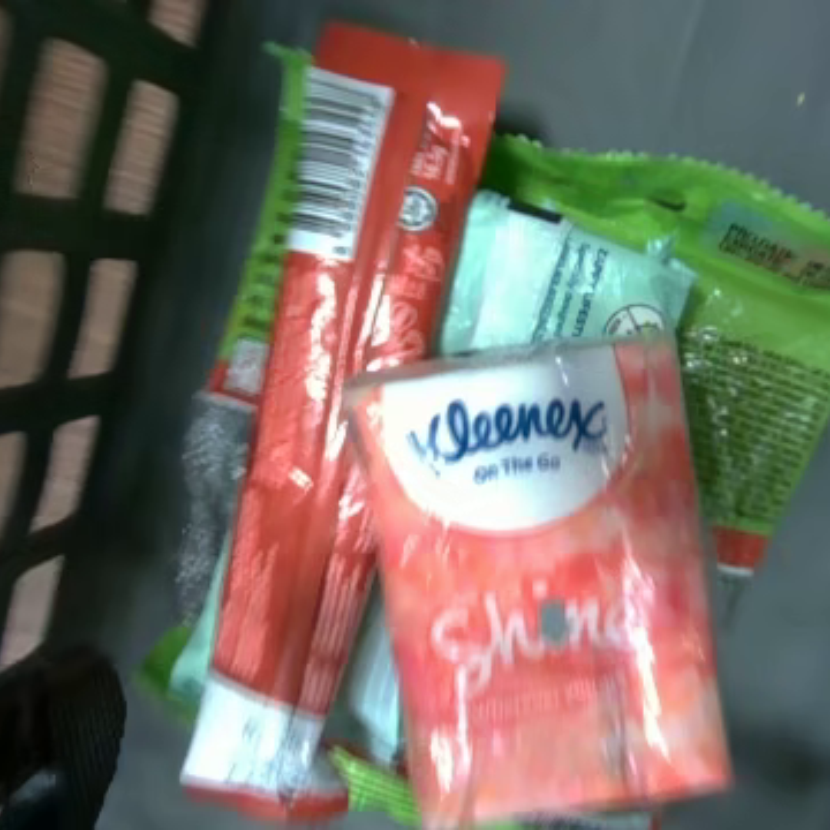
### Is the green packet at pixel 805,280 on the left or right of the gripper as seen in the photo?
The answer is right.

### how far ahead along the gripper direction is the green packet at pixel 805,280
Roughly 3.4 in.

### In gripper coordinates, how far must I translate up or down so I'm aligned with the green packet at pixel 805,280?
You'd move 1.1 in up.

